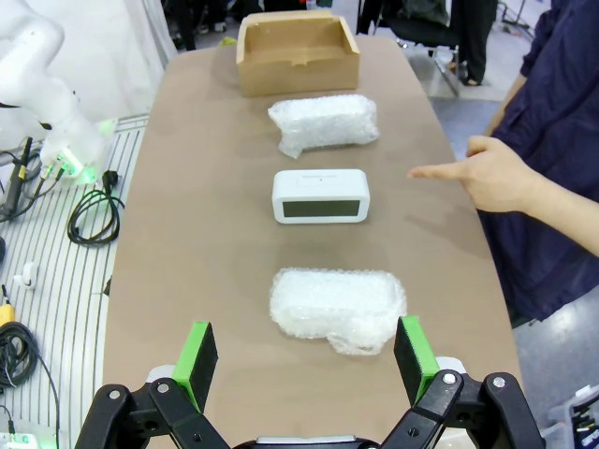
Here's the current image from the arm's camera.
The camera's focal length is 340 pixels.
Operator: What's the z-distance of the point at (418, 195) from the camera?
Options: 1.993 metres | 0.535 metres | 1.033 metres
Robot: 0.535 metres
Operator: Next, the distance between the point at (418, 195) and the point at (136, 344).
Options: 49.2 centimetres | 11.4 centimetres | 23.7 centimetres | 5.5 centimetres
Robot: 49.2 centimetres
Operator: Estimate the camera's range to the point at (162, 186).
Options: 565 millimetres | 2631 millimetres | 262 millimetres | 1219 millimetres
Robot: 565 millimetres
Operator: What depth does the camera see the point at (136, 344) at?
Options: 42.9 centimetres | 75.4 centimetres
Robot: 42.9 centimetres
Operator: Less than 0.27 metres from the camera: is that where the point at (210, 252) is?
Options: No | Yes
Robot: No
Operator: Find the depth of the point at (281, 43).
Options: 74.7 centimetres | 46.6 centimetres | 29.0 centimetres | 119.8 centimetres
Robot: 74.7 centimetres
